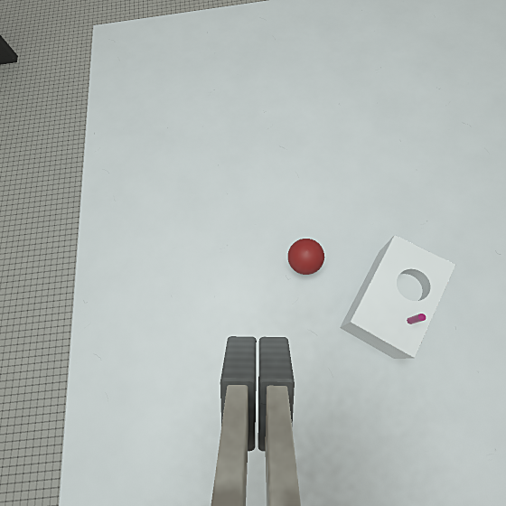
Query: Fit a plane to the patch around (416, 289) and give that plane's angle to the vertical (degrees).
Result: 89
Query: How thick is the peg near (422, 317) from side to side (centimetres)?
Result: 0.7
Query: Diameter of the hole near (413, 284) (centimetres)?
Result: 3.3
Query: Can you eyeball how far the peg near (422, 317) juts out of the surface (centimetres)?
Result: 2.8
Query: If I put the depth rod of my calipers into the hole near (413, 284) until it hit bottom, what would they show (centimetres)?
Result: 2.0
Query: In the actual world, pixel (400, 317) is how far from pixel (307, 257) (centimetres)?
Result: 11.1
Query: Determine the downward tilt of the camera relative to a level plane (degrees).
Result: 71
